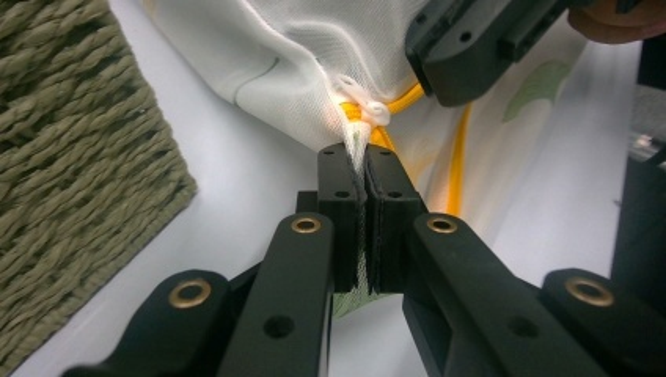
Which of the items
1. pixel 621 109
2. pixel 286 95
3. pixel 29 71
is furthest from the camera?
pixel 621 109

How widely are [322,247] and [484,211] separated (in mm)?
121

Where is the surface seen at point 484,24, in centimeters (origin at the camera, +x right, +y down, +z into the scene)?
(3.9, -4.2, 8.6)

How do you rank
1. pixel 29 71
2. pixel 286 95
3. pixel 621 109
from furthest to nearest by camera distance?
pixel 621 109 → pixel 286 95 → pixel 29 71

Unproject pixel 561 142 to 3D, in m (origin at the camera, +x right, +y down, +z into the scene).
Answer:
(0.130, -0.027, 0.193)

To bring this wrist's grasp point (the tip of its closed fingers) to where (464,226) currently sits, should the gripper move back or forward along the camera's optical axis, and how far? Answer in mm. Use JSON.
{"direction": "back", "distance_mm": 32}

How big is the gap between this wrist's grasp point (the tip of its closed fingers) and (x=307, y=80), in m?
0.040

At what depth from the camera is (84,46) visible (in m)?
0.087

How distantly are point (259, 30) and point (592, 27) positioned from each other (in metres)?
0.147

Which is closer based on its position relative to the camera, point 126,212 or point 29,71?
point 29,71

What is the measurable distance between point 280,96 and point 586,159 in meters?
0.171

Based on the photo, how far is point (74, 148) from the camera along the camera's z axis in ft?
0.323

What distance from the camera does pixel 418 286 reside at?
0.077 meters

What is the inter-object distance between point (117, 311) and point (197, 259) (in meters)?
0.034

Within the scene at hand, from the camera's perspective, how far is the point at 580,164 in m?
0.184

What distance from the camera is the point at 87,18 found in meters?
0.084

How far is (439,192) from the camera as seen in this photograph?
0.553ft

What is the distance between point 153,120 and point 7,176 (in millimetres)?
42

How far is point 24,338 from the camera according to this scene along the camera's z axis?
4.46 inches

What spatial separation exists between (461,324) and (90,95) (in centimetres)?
10.9

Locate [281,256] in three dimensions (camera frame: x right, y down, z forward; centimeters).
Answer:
(-1.0, 1.3, 6.7)

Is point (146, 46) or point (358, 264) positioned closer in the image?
point (358, 264)

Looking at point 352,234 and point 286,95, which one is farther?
point 286,95

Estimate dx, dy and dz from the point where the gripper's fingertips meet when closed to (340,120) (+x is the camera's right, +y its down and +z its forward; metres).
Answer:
(-0.002, -0.018, 0.003)

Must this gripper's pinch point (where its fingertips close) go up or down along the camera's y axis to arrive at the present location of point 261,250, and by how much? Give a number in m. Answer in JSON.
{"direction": "down", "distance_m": 0.031}

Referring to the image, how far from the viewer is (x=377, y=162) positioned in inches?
3.92

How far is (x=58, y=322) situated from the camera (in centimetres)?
12.2
